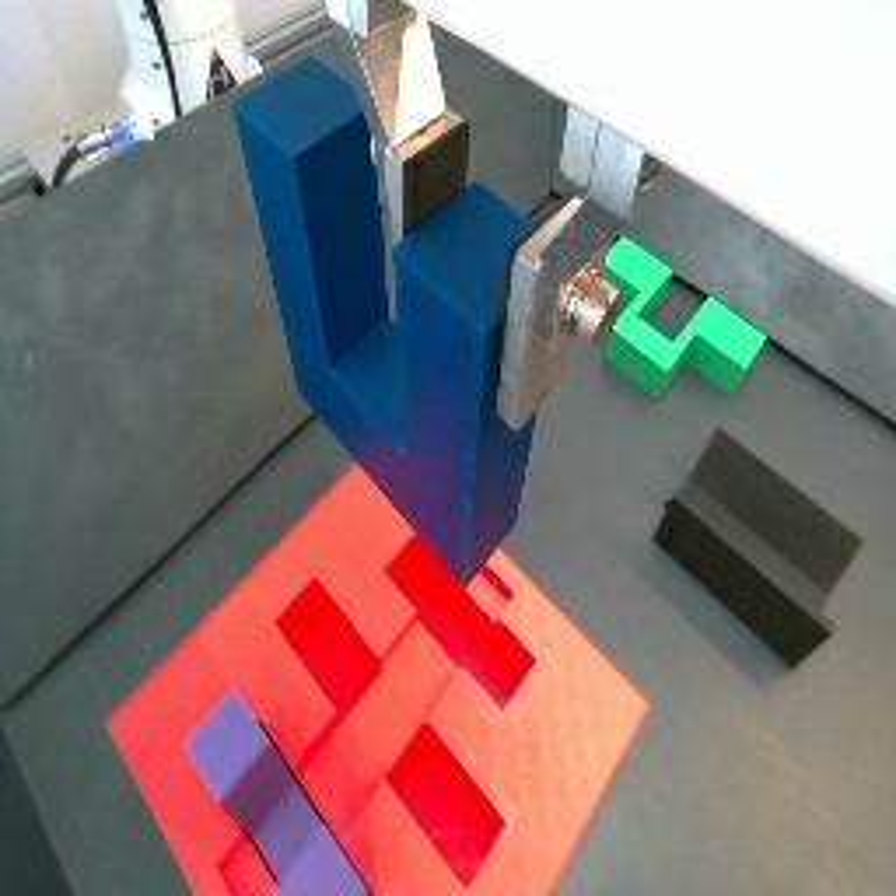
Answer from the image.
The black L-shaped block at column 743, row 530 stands 1.9in high.
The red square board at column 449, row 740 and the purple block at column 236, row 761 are 4.7in apart.
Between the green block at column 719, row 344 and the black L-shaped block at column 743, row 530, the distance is 5.5in.
